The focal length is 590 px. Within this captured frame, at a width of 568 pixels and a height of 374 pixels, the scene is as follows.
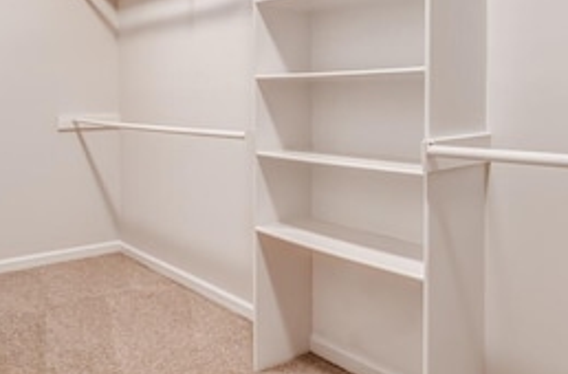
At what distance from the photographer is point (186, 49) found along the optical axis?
3.42 meters

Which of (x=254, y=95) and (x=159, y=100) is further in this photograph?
(x=159, y=100)

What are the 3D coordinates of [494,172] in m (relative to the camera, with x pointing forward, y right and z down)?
(1.79, 0.67, -0.05)

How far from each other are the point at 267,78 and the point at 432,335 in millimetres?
1168

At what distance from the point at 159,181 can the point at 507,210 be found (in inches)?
100

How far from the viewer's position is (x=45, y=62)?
402 centimetres

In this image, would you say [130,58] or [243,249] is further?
[130,58]

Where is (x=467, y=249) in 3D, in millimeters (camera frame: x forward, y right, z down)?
(1783, 571, 186)

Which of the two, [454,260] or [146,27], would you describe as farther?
[146,27]

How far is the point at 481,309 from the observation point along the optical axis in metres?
1.86

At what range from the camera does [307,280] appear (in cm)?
264

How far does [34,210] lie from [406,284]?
9.12 ft

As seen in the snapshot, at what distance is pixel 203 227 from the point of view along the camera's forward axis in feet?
11.2

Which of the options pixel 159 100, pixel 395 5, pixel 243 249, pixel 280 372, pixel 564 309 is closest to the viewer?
pixel 564 309

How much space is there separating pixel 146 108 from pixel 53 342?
154 centimetres

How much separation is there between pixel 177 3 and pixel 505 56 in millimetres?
2293

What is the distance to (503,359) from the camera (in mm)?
1845

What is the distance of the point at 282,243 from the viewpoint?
2.52m

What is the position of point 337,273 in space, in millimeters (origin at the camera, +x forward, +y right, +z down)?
(2505, 242, 346)

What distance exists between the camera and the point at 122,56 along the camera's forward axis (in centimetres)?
419

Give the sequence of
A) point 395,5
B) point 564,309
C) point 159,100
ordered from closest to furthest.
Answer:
point 564,309, point 395,5, point 159,100

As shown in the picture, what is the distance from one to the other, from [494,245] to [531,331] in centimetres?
27

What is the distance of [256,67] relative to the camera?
2.35m
